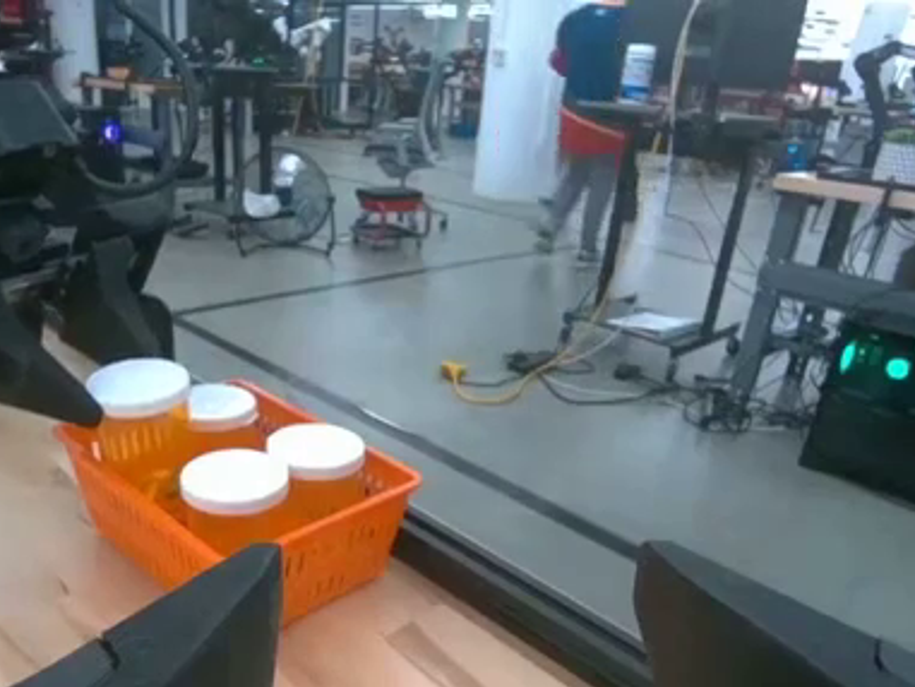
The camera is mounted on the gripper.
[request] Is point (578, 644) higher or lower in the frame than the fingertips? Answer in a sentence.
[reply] Point (578, 644) is lower in the frame.
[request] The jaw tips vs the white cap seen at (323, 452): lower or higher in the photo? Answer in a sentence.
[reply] In the photo, the jaw tips appear lower than the white cap seen at (323, 452).
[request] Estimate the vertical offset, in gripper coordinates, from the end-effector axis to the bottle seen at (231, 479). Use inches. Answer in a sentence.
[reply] For the arm to point straight at the bottle seen at (231, 479), its up/down shift in the gripper's frame is 3 inches down.
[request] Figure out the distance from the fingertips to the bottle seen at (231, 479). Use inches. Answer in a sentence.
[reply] Distance is 9 inches.
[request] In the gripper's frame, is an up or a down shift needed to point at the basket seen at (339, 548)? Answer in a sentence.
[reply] To aim directly at the basket seen at (339, 548), the end effector must shift, in its own frame, down.
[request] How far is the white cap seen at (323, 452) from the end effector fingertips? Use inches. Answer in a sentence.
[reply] The white cap seen at (323, 452) is 10 inches away.
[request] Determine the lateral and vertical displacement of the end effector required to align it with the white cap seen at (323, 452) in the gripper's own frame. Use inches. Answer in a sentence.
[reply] Aligning the claw with the white cap seen at (323, 452) in the tool frame takes 2 inches to the left and 3 inches down.
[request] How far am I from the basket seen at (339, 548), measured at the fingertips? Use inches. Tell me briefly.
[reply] Close to 9 inches.
